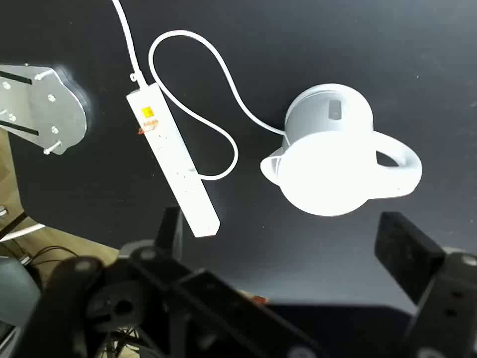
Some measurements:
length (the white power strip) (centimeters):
32.9
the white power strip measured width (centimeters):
6.0
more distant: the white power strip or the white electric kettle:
white power strip
